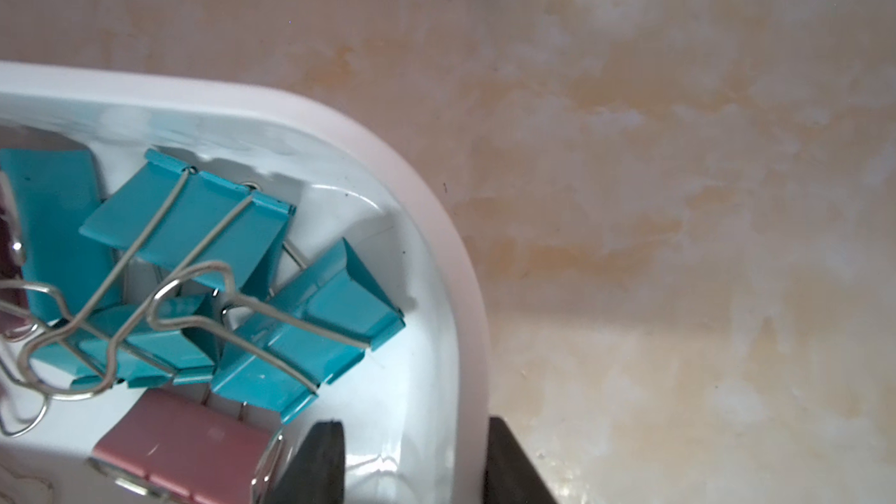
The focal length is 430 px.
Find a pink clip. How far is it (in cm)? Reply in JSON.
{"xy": [175, 445], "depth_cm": 13.9}
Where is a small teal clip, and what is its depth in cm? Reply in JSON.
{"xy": [332, 297], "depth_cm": 12.6}
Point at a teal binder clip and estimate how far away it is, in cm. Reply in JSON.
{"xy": [209, 195], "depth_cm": 13.3}
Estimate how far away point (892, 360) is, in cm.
13.8
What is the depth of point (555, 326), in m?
0.148
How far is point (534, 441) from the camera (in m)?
0.150
